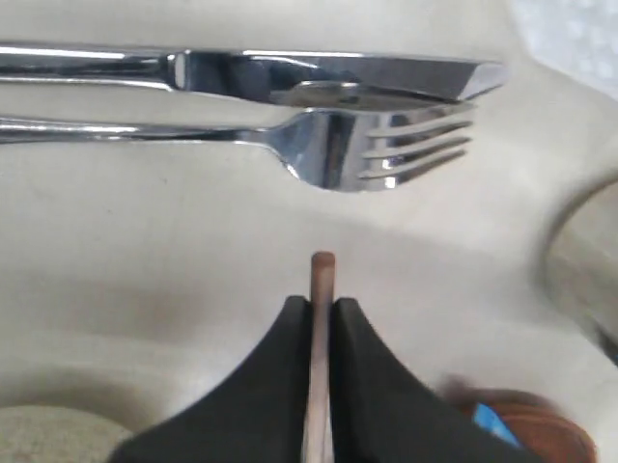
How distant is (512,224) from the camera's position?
18.9 centimetres

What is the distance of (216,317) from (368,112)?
0.311 ft

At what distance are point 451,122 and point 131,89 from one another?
10.1 cm

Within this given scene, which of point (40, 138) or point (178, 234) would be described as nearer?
point (40, 138)

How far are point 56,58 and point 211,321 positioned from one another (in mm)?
103

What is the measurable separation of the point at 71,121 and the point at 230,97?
4.4 cm

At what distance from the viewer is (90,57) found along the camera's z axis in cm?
12.7

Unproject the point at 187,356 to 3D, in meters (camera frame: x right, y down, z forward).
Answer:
(-0.047, 0.056, 0.185)

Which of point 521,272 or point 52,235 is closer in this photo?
point 52,235

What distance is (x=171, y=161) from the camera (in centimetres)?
14.7

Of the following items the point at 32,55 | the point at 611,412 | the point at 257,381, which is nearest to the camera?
the point at 257,381

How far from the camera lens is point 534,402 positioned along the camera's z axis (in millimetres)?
249

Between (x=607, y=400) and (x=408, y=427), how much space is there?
0.883ft

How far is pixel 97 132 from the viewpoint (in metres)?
0.137

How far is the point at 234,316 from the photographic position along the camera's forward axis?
0.182 meters

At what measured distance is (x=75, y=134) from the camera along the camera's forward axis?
136mm

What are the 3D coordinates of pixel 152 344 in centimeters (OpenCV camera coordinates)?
(-5.8, 4.9, 17.9)

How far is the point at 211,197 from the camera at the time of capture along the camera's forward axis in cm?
15.6

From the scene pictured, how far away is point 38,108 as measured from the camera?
5.15 inches

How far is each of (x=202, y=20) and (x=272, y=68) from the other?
2.3 centimetres

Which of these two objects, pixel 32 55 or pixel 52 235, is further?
pixel 52 235

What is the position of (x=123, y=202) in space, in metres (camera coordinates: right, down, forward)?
(-0.058, -0.003, 0.150)

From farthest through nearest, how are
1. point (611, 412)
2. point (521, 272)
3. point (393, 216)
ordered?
point (611, 412) → point (521, 272) → point (393, 216)
